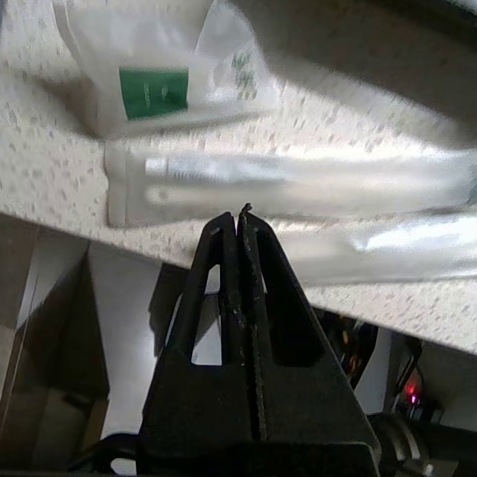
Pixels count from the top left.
From the lens, the green square is about 186 mm away.
The physical width of the green square comes out to 28 mm.
